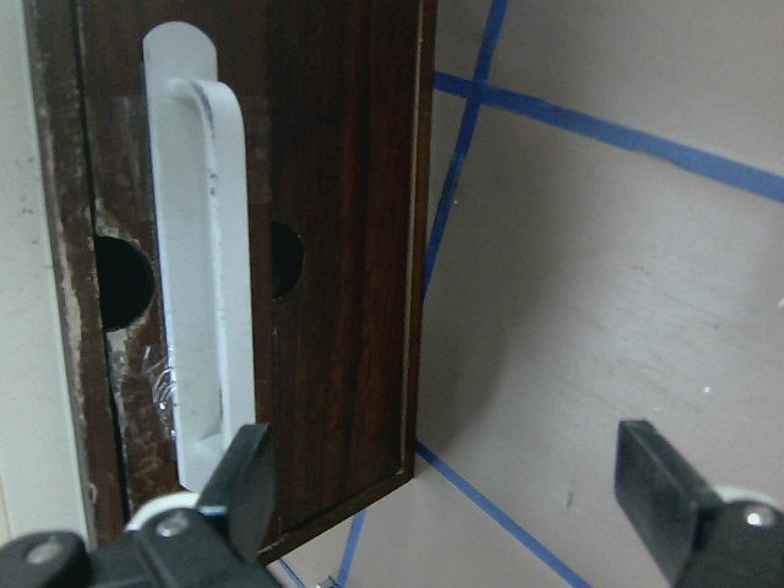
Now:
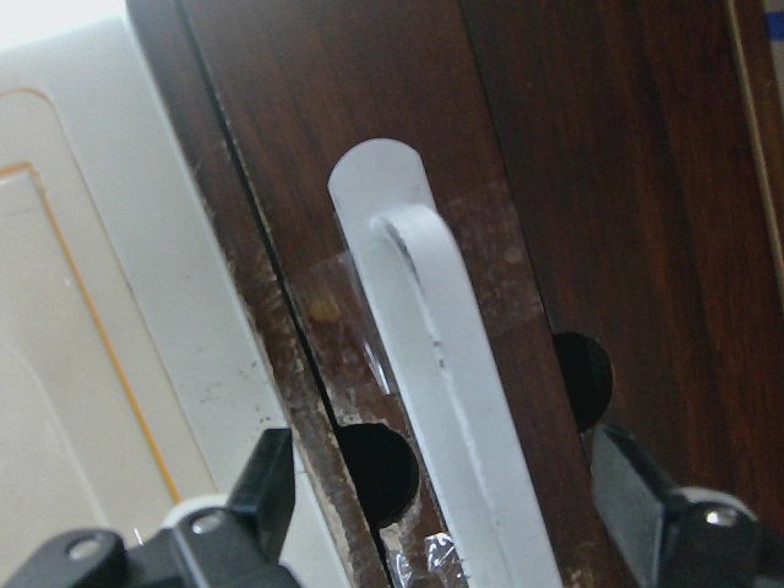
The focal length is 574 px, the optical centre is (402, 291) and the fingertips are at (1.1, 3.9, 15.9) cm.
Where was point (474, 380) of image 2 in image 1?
[233, 210]
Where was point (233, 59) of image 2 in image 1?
out of view
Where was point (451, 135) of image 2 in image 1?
[239, 50]
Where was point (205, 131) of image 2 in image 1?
out of view
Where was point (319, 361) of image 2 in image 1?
[96, 175]
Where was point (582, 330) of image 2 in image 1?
[291, 225]
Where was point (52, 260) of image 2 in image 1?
out of view
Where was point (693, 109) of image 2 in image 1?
[386, 109]
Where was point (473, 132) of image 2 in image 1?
[254, 55]
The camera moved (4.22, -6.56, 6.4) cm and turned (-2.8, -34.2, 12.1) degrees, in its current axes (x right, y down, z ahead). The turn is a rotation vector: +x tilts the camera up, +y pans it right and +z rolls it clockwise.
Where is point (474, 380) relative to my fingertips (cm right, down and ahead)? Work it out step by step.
Same point in image 1: (233, 210)
Lens distortion: small
Corrected for the turn = (233, 210) rotated by (2.8, 34.2, -12.1) degrees = (567, 181)
Shift in y = 181 − 380 = -199 px
Pixels from centre = 181 − 291 = -110 px
Depth = (focal length × move down − pixels from centre × move ahead) / shift = (574 × (-6.56) − (-110) × 6.4) / (-199) = (-3765.44 − (-704)) / (-199) = -3061.44 / (-199) = 15.4 cm
Right of the camera = (x − centre x) × depth / focal length = (474 − 402) × 15.4 / 574 = 1.9 cm
Down from the camera = (y − centre y) × depth / focal length = (380 − 291) × 15.4 / 574 = 2.4 cm
Offset = (right, down, depth) − fingertips = (1.9, 2.4, 15.4) − (1.1, 3.9, 15.9) = (0.8, -1.5, -0.5) cm
Is that point where the fingertips would close? maybe
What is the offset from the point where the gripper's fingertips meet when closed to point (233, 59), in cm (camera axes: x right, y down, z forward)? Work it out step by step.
Same point in image 1: out of view, so can't triangulate
Depth ≈ 16.0 cm
Right of the camera = (x − centre x) × depth / focal length = (233 − 402) × 16.0 / 574 = -4.7 cm
Down from the camera = (y − centre y) × depth / focal length = (59 − 291) × 16.0 / 574 = -6.5 cm
Offset = (right, down, depth) − fingertips = (-4.7, -6.5, 16.0) − (1.1, 3.9, 15.9) = (-5.8, -10.4, 0.1) cm
Is that point where the fingertips would close? no
